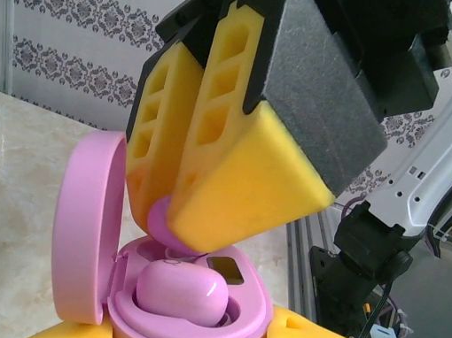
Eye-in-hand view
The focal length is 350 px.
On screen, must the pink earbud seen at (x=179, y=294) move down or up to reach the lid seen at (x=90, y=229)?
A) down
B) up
B
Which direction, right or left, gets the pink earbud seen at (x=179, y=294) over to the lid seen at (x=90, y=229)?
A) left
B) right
A
